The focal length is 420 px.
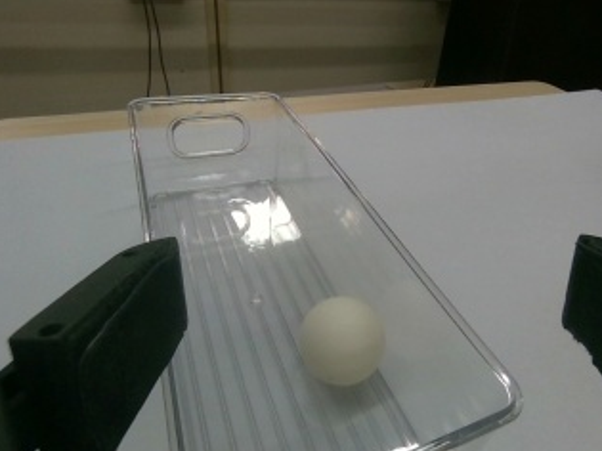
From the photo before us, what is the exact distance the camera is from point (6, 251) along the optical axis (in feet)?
0.85

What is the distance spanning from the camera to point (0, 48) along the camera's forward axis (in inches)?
48.80

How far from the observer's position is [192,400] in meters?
0.19

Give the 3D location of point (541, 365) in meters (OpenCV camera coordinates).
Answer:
(0.129, 0.075, 0.211)

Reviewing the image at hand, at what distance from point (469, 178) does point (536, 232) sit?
0.08m

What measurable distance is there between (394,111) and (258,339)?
1.107 ft

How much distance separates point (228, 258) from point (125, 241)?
6.8 centimetres

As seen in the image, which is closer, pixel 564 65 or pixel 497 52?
pixel 564 65

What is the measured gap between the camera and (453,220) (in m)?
0.31

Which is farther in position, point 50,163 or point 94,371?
point 50,163

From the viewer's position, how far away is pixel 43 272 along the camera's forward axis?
0.25m

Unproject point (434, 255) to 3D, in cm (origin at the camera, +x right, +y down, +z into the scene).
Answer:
(9.2, 2.0, 27.8)

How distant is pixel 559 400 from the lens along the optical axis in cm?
19.6

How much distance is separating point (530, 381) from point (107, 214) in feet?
0.91

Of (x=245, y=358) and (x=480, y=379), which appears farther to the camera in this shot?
(x=245, y=358)

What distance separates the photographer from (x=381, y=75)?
173.3 centimetres

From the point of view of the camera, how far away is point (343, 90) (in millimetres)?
1708
